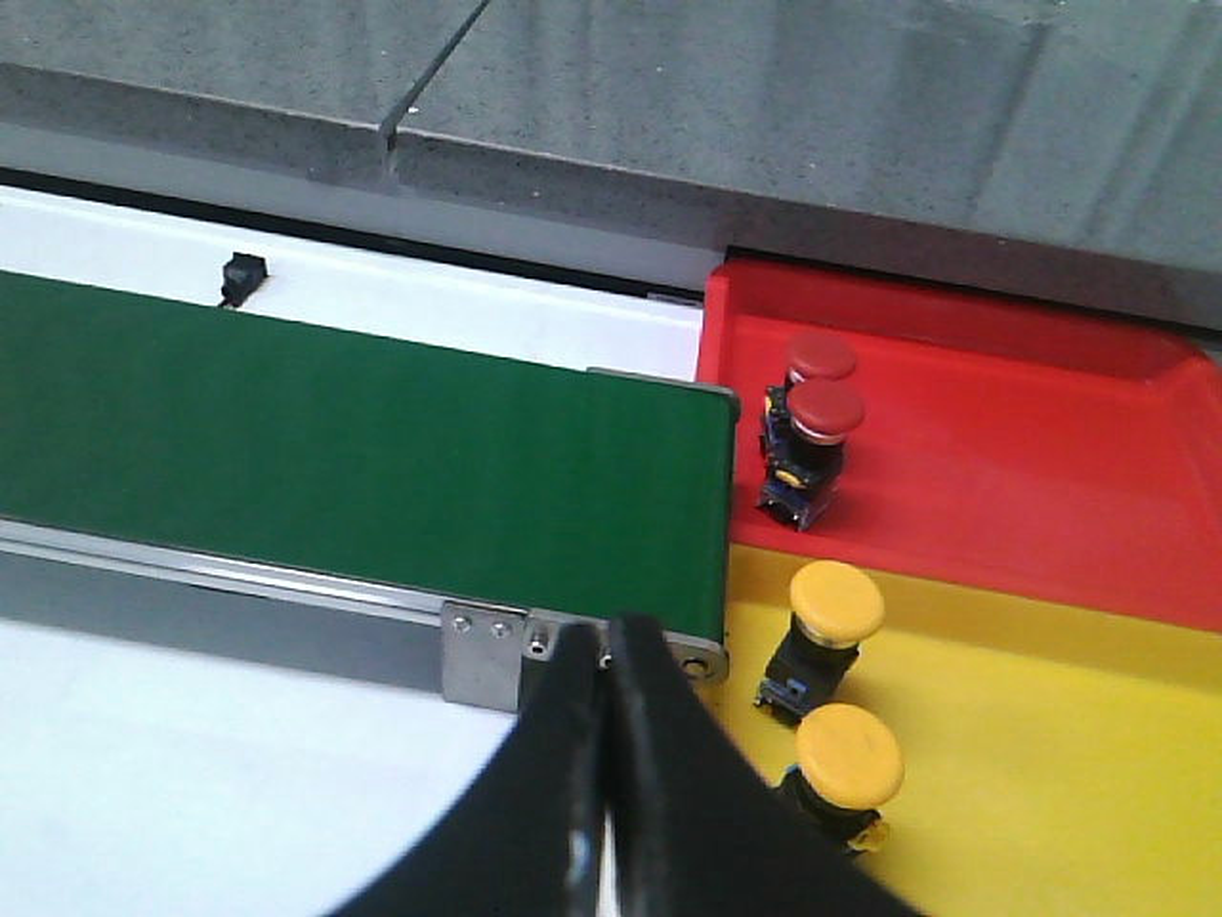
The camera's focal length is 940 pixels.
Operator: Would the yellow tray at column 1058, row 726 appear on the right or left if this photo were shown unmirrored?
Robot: right
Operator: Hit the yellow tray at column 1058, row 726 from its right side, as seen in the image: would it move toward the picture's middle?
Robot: yes
